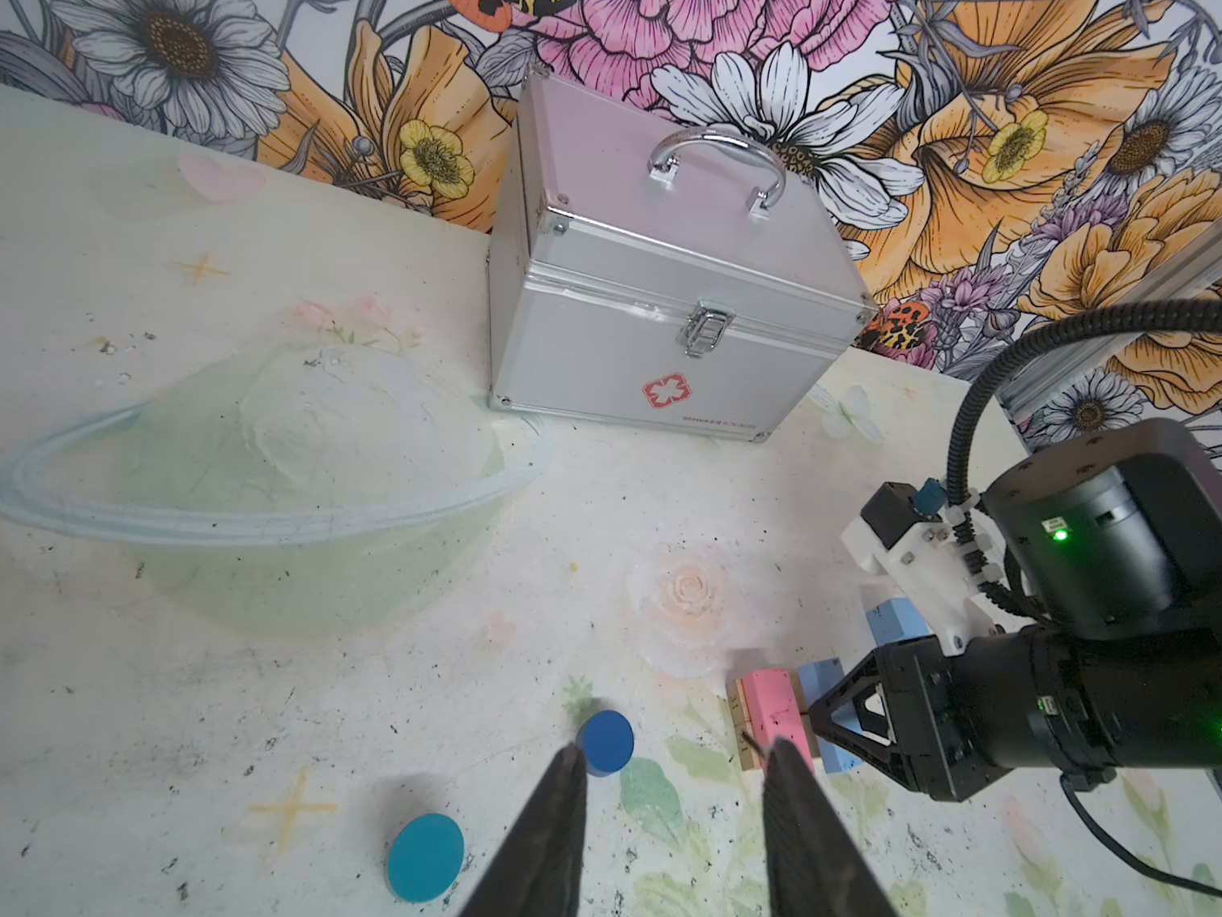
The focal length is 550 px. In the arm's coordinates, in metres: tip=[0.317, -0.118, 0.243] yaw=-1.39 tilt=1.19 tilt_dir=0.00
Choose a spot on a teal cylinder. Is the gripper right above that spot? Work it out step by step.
Teal cylinder: pixel (425, 854)
Spot straight below the gripper: (466, 886)
Offset right in the picture ≈ -0.023 m
Offset up in the picture ≈ 0.008 m
Picture right, in the arm's axes = (cos(yaw), sin(yaw)) = (cos(-1.39), sin(-1.39)) = (0.180, -0.984)
Picture up, in the arm's axes = (-sin(yaw), cos(yaw)) = (0.984, 0.180)
Move = offset right × picture right + offset up × picture up = -0.023 × (0.180, -0.984) + 0.008 × (0.984, 0.180) = (0.004, 0.024) m
New position = tip + move = (0.317, -0.118) + (0.004, 0.024) = (0.321, -0.094) m
Length of the move = √(0.004² + 0.024²) = 0.024 m
Lined up (within 0.02 m)? 0.024 ≥ 0.02, so no
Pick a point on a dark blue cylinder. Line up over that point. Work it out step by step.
Dark blue cylinder: pixel (606, 739)
Spot straight below the gripper: (466, 886)
Offset right in the picture ≈ 0.058 m
Offset up in the picture ≈ 0.062 m
Picture right, in the arm's axes = (cos(yaw), sin(yaw)) = (cos(-1.39), sin(-1.39)) = (0.180, -0.984)
Picture up, in the arm's axes = (-sin(yaw), cos(yaw)) = (0.984, 0.180)
Move = offset right × picture right + offset up × picture up = 0.058 × (0.180, -0.984) + 0.062 × (0.984, 0.180) = (0.071, -0.046) m
New position = tip + move = (0.317, -0.118) + (0.071, -0.046) = (0.388, -0.164) m
Length of the move = √(0.071² + (-0.046)²) = 0.085 m
Lined up already (within 0.02 m)? 0.085 ≥ 0.02, so no
